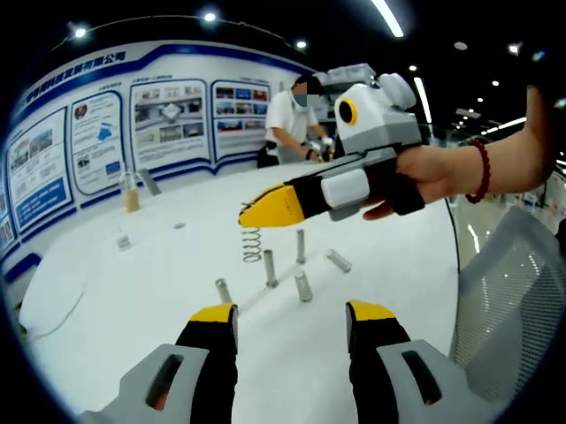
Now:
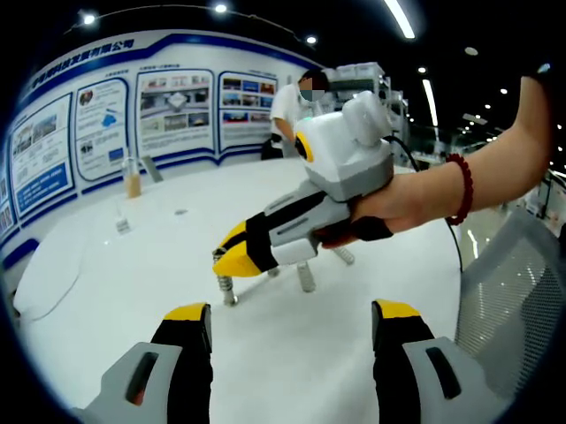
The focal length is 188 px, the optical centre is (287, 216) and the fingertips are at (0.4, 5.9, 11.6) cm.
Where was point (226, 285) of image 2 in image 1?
[226, 299]
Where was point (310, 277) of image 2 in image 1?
[307, 288]
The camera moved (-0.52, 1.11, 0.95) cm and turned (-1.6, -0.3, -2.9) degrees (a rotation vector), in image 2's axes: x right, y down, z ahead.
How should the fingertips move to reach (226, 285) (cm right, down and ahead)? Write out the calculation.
Match in image 1: (226, 299)
Lens distortion: too large to triangulate
Depth ≈ 18.5 cm
Right of the camera ≈ -6.6 cm
Down from the camera ≈ 7.5 cm
From the fingertips = (right, down, depth) − fingertips = (-6.6, 7.5, 18.5) − (0.4, 5.9, 11.6) = (-7.0, 1.6, 6.9) cm
If I closed now, would that point be between the fingertips? no
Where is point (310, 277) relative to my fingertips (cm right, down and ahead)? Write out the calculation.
Match in image 1: (307, 288)
Lens distortion: small
With the camera's turn undone = (307, 288) rotated by (1.6, 0.3, 2.9) degrees = (304, 283)
Shift in x = 304 − 310 = -6 px, too small to triangulate
Depth ≈ 23.7 cm
Right of the camera ≈ 2.9 cm
Down from the camera ≈ 8.1 cm
From the fingertips = (right, down, depth) − fingertips = (2.9, 8.1, 23.7) − (0.4, 5.9, 11.6) = (2.5, 2.2, 12.1) cm
If I closed now, would that point be between the fingertips? no
